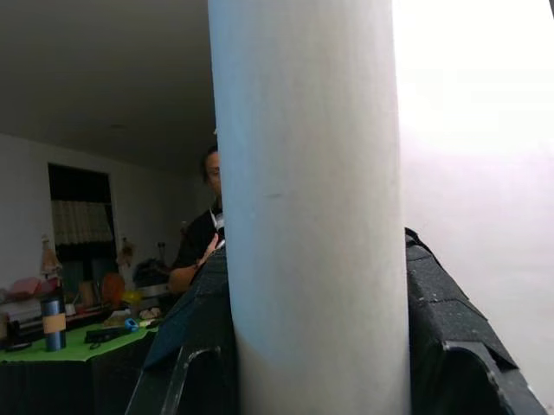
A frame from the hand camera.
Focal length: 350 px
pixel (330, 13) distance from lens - 5.4 centimeters
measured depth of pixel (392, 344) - 6.0 centimeters
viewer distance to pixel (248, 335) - 6.2 centimeters
